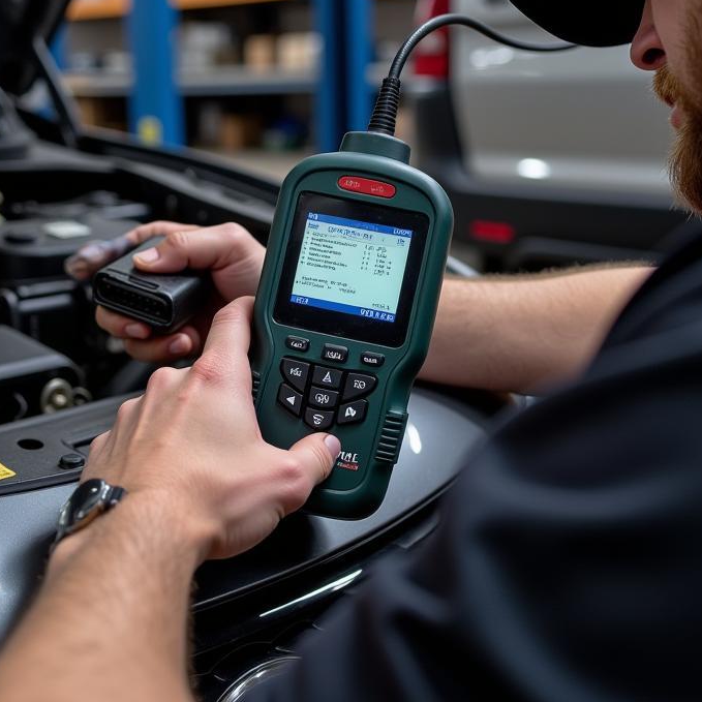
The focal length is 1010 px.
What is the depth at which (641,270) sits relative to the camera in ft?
3.71

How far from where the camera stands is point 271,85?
5640 mm

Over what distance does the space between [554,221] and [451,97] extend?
456 millimetres

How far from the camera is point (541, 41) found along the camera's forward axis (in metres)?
2.52

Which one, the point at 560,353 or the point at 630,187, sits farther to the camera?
the point at 630,187

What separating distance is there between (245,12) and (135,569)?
6757mm

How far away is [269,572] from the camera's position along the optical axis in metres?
0.70

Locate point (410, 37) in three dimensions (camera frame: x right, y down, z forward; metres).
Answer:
(0.05, -0.27, 0.86)

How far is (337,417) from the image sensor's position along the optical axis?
0.74 metres

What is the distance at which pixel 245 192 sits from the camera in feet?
4.45

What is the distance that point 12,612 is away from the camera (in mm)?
619

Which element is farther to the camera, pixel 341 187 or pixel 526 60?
pixel 526 60

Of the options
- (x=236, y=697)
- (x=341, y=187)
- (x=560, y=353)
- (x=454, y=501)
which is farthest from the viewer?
(x=560, y=353)

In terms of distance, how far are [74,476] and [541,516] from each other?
45 centimetres

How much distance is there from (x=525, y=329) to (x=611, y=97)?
5.04 ft

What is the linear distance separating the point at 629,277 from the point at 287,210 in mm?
473

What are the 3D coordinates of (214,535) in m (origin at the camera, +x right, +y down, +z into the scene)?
(-0.08, 0.11, 0.60)

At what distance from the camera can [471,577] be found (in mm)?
377

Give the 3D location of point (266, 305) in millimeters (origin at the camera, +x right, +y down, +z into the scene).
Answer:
(-66, -35, 782)

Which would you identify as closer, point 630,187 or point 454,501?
point 454,501

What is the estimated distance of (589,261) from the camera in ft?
8.12

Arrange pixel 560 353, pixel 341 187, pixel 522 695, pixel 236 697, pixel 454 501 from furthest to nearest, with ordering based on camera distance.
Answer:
pixel 560 353, pixel 341 187, pixel 236 697, pixel 454 501, pixel 522 695

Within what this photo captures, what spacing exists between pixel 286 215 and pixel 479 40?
1964 millimetres
